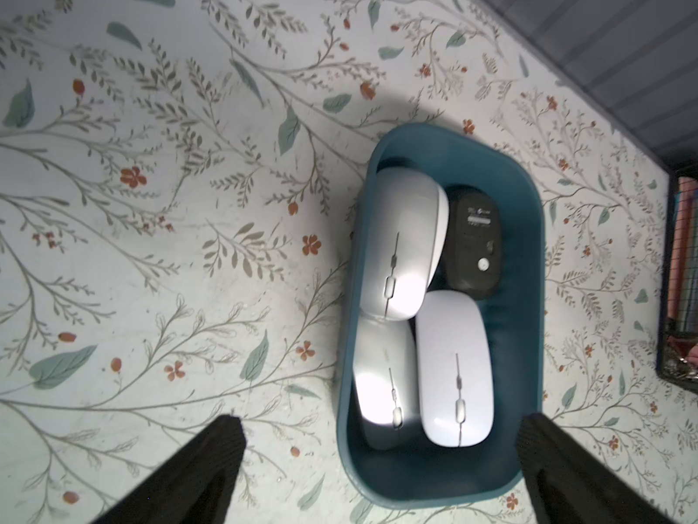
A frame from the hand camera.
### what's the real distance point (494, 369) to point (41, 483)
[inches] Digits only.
12.5

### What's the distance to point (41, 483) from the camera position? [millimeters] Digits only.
188

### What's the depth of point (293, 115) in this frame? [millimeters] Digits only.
253

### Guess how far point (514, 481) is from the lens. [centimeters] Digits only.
20.4

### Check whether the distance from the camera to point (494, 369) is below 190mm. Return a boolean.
False

